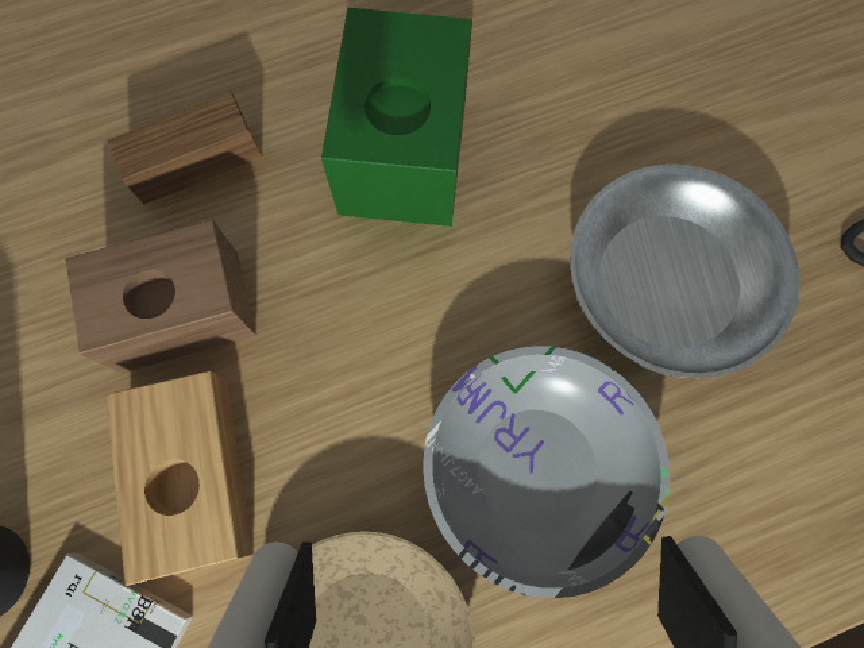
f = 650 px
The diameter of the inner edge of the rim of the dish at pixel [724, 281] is 10.0 centimeters.
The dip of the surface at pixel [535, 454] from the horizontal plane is 0°.
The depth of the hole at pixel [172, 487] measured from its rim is 1.5 centimeters.
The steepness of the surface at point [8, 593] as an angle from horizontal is 90°.
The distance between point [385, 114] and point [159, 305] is 13.0 centimeters.
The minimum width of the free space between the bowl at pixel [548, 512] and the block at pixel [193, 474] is 7.9 centimeters.
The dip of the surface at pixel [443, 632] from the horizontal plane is 41°.
